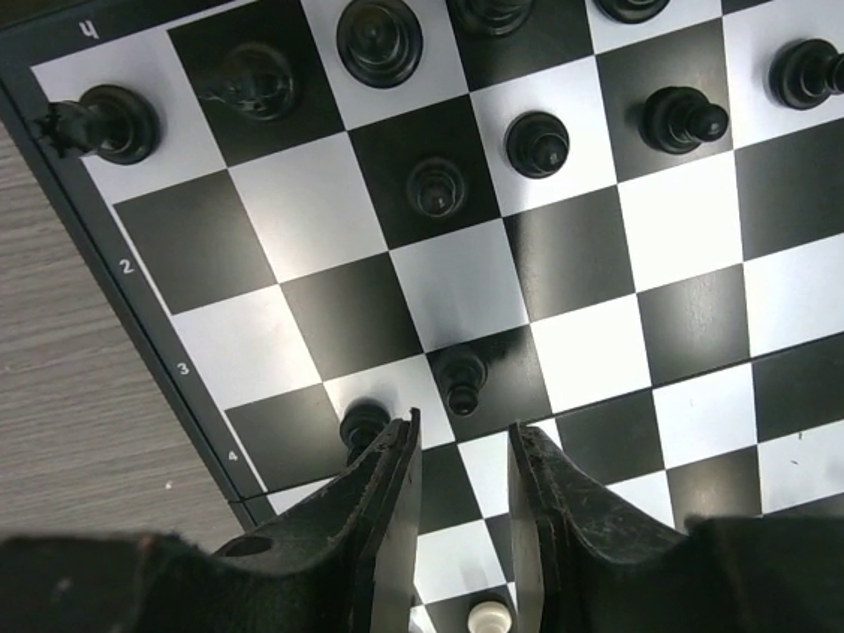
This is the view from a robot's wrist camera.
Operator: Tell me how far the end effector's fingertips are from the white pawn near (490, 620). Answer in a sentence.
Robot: From the fingertips, the distance to the white pawn near (490, 620) comes to 97 millimetres.
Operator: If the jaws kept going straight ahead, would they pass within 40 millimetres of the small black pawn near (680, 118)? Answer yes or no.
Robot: No.
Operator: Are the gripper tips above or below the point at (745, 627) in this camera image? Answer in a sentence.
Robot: The gripper tips appear above the point at (745, 627) in the camera image.
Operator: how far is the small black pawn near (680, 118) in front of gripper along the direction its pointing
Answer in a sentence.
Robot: Measured along the approach axis, the fingertips are short of the small black pawn near (680, 118) by 50 millimetres.
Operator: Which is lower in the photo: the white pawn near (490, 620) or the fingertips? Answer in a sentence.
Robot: In the photo, the white pawn near (490, 620) appears lower than the fingertips.
